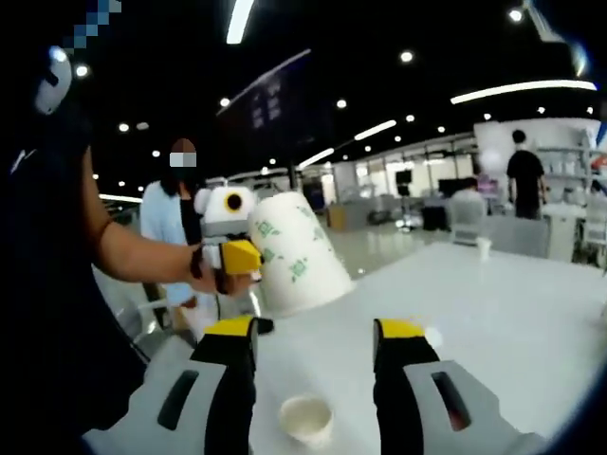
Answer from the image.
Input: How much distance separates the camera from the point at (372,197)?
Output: roughly 591 cm
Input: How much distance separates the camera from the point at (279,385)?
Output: roughly 33 cm
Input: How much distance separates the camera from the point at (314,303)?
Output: roughly 12 cm
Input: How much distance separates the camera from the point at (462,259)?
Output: roughly 75 cm
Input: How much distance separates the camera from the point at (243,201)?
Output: roughly 25 cm
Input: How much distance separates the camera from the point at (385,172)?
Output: roughly 562 cm
